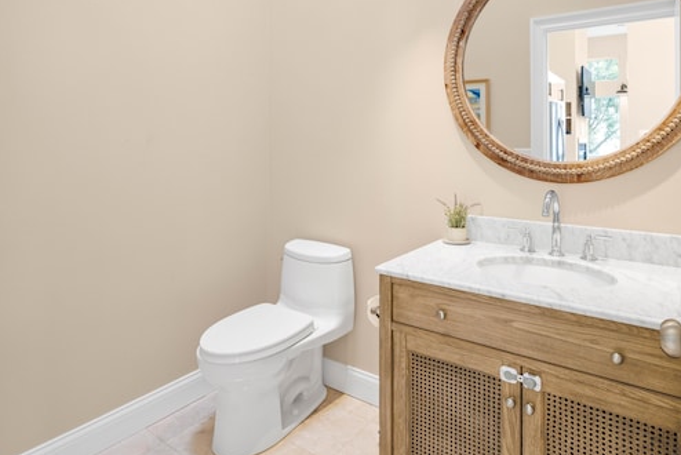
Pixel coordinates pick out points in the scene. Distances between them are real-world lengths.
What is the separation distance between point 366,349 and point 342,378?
23cm

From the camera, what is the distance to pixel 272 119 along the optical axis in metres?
2.64

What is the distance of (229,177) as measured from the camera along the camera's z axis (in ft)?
8.09

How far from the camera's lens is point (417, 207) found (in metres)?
2.13

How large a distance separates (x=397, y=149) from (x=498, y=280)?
96 centimetres

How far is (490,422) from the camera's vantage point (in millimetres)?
1370

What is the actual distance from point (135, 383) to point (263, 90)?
64.2 inches

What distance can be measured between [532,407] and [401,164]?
1211 millimetres

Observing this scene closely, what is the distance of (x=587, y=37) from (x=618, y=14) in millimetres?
114

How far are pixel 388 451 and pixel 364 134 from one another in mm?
1394

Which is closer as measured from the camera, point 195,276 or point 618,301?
point 618,301

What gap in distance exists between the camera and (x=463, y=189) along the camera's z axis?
6.52ft

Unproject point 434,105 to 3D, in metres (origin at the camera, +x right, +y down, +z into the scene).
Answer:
(0.42, -0.54, 2.03)

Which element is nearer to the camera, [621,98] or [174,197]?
[621,98]

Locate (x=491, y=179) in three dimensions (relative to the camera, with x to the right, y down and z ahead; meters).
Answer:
(0.63, -0.20, 1.91)

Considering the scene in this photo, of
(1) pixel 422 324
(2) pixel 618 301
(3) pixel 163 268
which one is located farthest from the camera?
(3) pixel 163 268

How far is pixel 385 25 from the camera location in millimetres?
2140

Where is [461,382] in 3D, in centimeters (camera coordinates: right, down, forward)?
(37, 48, 142)

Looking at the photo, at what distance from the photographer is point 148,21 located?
6.75ft

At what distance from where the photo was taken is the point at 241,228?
8.41 feet

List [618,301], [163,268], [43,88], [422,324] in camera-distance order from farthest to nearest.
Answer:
[163,268] > [43,88] > [422,324] > [618,301]

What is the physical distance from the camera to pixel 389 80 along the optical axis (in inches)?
84.9

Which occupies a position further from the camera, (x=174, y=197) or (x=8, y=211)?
(x=174, y=197)
